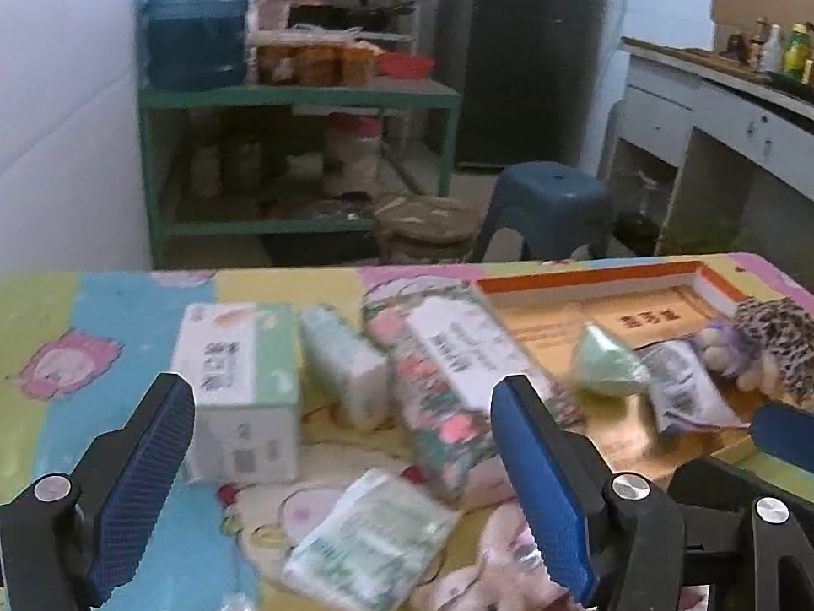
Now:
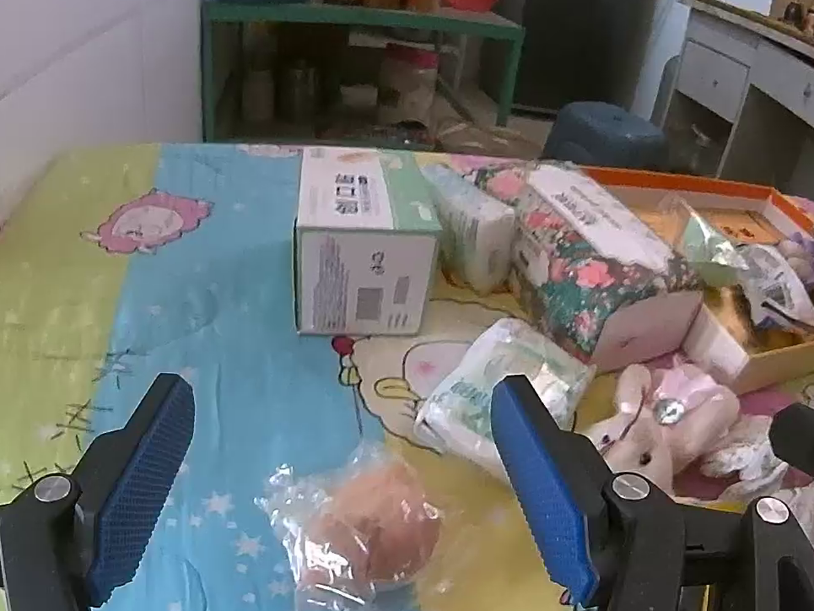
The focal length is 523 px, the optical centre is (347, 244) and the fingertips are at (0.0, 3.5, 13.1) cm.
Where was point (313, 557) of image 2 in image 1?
out of view
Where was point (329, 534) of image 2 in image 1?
out of view
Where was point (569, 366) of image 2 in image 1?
[432, 515]
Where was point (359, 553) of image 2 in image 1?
out of view
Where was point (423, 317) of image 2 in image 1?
[300, 467]
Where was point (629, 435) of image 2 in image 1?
[473, 590]
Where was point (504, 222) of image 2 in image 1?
[376, 372]
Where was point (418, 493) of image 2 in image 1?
out of view
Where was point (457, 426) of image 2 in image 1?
[315, 580]
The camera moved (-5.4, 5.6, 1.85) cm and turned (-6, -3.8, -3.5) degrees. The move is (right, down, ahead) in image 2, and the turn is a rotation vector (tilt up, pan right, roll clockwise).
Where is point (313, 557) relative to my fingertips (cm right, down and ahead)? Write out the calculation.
Match in image 1: out of view, so can't triangulate
Depth by eye ≈ 14.2 cm
Right of the camera ≈ -1.1 cm
Down from the camera ≈ 9.8 cm
Offset = (right, down, depth) - fingertips = (-1.1, 9.8, 14.2) - (0.0, 3.5, 13.1) = (-1.1, 6.3, 1.1) cm
Would the fingertips close on that exact spot? no
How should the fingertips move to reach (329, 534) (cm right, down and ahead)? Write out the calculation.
Match in image 1: out of view, so can't triangulate
Depth by eye ≈ 14.3 cm
Right of the camera ≈ -0.5 cm
Down from the camera ≈ 8.9 cm
Offset = (right, down, depth) - fingertips = (-0.5, 8.9, 14.3) - (0.0, 3.5, 13.1) = (-0.5, 5.4, 1.2) cm
Would the fingertips close on that exact spot? no
